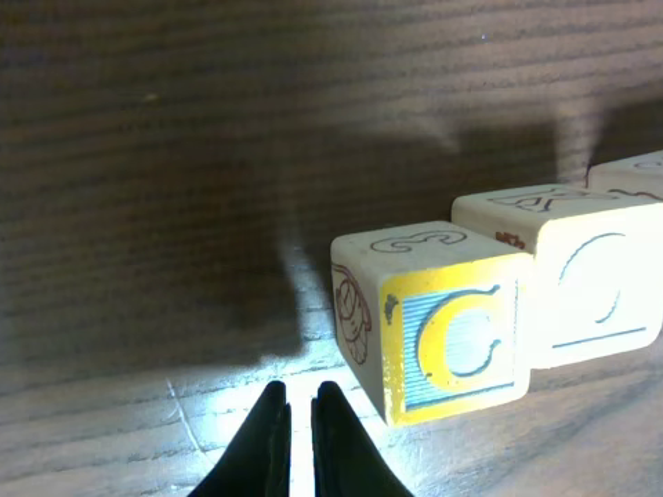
**Question:** What's the distance to the surface at 231,166 from the camera position (millimetres)?
**Answer:** About 94mm.

**Question:** What's the range from the camera to the surface at 636,283 (millimetres)?
**Answer:** About 92mm.

**Question:** Please report the distance between the lens and the surface at 612,309. Measure in millimetres.
**Answer:** About 92mm.

**Question:** Is the surface at 531,407 less than 300mm out from the lens? Answer yes or no.
**Answer:** Yes.

**Question:** The surface at 158,162: more than 60mm from the lens or not? Answer yes or no.
**Answer:** Yes.

**Question:** Report the depth value at the surface at 467,329. Measure in millimetres.
**Answer:** About 82mm.

